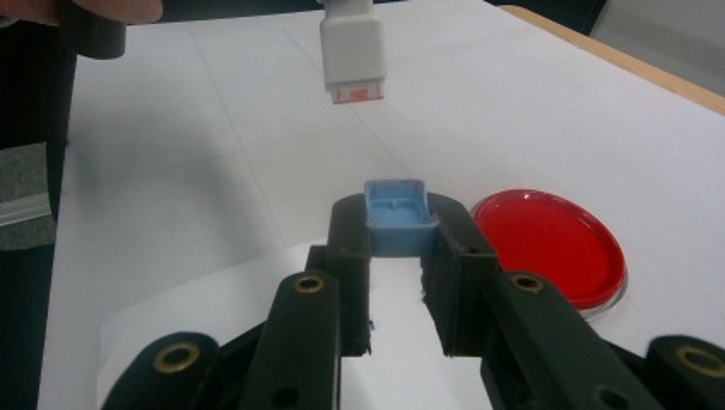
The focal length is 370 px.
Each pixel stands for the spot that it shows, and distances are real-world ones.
how far is it the point at (698,199) to the point at (19,224) Answer: 1.296 m
So how far away from us is the point at (57,250) in this picture? Answer: 0.185 m
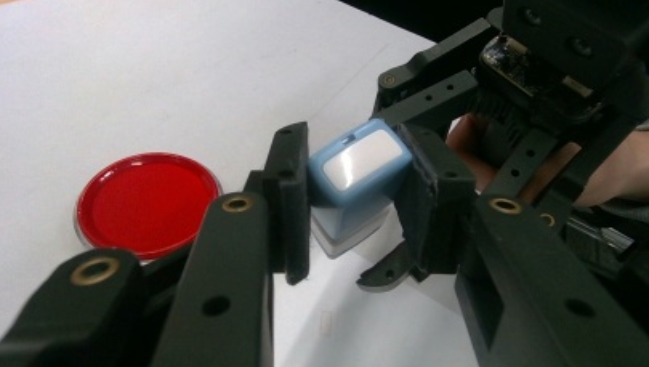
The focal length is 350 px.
how far is it the point at (23,287) to the point at (441,151) Answer: 0.206 m
So how far away from us is the point at (24,204) in this picture? Answer: 0.201 m
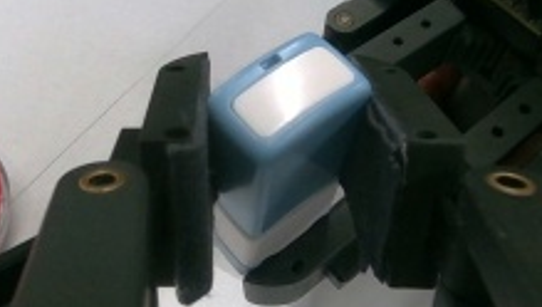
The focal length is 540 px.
how far is it the small block-shaped plastic stamp at pixel (285,147) to the point at (449,278) Answer: 0.031 m
So how far away from us is the small block-shaped plastic stamp at pixel (285,147) in this picture? Answer: 0.087 m
